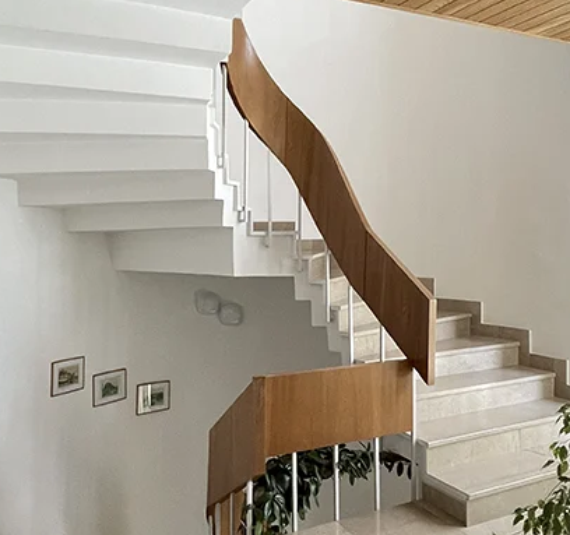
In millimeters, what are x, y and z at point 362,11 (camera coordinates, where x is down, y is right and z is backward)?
(-2129, 648, -5554)

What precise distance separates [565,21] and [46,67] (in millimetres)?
2470

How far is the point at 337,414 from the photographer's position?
289 centimetres

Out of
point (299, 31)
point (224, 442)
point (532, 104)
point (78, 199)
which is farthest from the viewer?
point (299, 31)

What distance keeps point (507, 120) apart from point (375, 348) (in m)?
2.10

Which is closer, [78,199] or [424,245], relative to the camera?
[78,199]

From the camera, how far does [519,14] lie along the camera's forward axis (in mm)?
3126

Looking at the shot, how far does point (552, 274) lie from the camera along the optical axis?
432 centimetres

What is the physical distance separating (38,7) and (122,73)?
17.8 inches

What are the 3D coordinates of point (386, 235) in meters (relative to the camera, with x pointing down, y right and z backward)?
(-0.26, 0.86, -5.42)

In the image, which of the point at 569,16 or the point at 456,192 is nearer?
the point at 569,16

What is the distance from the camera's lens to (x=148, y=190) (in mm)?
3505

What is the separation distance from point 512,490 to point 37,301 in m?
2.99

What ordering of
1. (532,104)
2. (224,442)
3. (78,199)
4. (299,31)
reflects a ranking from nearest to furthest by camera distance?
(224,442), (78,199), (532,104), (299,31)

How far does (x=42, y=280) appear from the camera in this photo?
3964 millimetres

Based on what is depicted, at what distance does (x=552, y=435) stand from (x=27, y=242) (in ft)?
10.9

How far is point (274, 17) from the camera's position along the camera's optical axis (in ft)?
17.8

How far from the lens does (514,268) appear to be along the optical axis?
181 inches

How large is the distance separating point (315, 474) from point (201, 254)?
148 cm

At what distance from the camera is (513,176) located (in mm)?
4645

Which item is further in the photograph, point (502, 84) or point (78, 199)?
point (502, 84)

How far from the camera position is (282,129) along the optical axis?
377cm

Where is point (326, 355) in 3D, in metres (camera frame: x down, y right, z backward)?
(0.76, 0.35, -5.28)
